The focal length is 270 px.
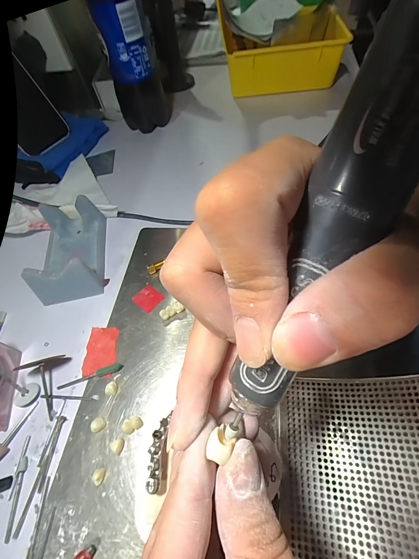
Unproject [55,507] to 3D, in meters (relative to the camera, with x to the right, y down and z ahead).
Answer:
(-0.102, 0.150, 0.180)

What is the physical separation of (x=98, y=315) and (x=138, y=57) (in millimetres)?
330

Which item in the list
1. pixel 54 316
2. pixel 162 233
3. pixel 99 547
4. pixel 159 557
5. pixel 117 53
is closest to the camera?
pixel 159 557

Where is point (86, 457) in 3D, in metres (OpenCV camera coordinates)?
(-0.087, 0.126, 0.192)

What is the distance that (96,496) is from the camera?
0.180 meters

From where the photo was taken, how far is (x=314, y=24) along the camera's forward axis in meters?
0.458

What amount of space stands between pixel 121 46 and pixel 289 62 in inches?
10.01

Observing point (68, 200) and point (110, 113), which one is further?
point (110, 113)

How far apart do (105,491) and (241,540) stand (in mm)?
136

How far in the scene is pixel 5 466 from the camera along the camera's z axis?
7.66 inches

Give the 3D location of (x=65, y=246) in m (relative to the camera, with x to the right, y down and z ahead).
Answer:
(-0.156, -0.036, 0.296)

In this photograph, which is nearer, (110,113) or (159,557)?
(159,557)

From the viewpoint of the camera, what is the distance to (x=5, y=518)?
17.9 cm

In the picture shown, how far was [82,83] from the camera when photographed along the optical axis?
1.435 ft

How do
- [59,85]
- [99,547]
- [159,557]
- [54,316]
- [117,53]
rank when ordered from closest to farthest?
[159,557]
[99,547]
[54,316]
[117,53]
[59,85]

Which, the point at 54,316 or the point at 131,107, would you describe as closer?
the point at 54,316

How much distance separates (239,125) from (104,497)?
1.520ft

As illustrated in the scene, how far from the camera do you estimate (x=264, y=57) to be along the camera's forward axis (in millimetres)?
409

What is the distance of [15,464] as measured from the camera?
0.641ft

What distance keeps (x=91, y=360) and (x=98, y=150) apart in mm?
328

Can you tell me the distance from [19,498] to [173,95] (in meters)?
0.563

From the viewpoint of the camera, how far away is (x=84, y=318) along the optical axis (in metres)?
0.254

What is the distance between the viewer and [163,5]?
42.3 cm
